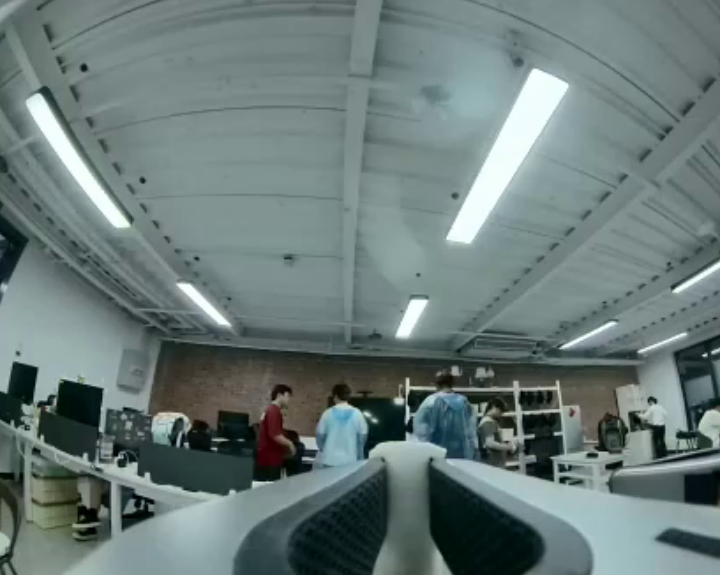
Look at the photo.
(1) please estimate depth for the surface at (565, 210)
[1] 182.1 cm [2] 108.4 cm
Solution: 1
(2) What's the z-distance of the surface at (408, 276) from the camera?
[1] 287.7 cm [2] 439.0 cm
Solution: 1
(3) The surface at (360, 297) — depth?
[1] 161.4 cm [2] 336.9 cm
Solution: 2
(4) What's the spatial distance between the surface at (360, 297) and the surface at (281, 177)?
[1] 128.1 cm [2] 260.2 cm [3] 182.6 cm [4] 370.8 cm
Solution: 3
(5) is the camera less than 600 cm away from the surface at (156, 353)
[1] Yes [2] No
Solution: 1
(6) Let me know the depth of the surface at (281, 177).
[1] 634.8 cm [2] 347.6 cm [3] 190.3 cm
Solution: 3
